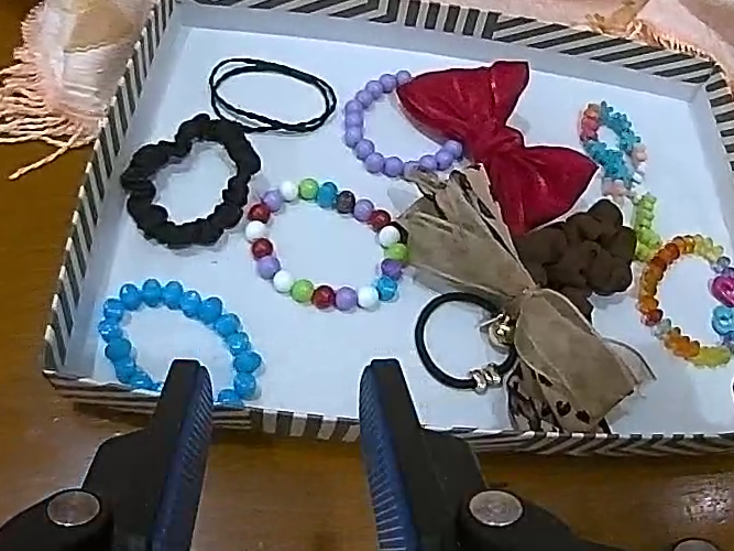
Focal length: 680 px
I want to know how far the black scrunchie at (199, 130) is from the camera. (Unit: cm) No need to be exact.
32 centimeters, roughly.
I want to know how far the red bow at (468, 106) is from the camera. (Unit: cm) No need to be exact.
32 centimeters, roughly.
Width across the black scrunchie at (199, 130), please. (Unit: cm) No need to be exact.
Maybe 6 centimeters.
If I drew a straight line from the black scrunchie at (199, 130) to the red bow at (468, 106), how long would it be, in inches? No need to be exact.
The distance is about 5 inches.
